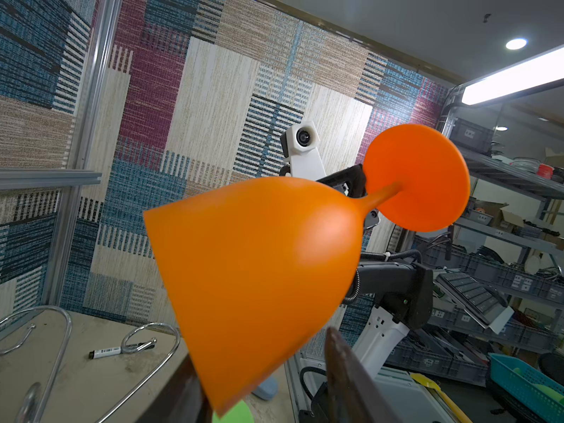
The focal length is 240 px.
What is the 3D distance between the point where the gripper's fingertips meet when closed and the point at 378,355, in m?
0.506

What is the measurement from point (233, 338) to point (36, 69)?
698 mm

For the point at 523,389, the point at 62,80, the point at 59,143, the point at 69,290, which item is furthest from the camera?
the point at 523,389

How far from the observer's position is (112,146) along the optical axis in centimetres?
63.9

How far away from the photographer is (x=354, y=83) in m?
0.701

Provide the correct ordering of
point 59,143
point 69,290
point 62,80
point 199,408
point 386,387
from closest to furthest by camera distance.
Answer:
point 199,408 → point 62,80 → point 59,143 → point 69,290 → point 386,387

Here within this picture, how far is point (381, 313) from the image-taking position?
52.5cm

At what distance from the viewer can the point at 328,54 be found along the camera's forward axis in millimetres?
672

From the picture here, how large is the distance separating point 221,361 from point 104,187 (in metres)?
0.774

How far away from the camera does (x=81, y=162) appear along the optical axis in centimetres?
61.9

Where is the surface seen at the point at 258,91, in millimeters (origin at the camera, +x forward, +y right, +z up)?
(666, -70, 321)

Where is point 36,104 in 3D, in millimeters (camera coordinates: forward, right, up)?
(477, -526, 215)

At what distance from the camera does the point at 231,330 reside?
0.066 meters

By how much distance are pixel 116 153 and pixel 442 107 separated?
995 mm

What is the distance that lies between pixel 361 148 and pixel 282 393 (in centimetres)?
69.5

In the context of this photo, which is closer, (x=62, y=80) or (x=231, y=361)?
(x=231, y=361)

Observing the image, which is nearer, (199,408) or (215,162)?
(199,408)

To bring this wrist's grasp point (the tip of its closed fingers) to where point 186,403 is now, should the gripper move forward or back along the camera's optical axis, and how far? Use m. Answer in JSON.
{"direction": "back", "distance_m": 0.037}

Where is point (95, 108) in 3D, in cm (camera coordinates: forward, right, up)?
(61.2, -50.5, 26.3)

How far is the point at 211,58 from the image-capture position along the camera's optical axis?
0.636m

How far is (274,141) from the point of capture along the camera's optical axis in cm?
69.6

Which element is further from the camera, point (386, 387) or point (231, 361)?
point (386, 387)

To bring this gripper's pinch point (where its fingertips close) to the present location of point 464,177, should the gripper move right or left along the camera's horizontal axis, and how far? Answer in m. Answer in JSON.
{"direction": "right", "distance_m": 0.119}

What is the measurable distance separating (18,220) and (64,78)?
32.8 cm

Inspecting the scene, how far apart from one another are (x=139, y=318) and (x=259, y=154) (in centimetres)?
61.0

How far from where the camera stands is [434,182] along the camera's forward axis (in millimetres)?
168

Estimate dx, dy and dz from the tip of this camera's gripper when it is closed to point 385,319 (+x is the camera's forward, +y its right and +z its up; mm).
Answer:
(415, 220, -163)
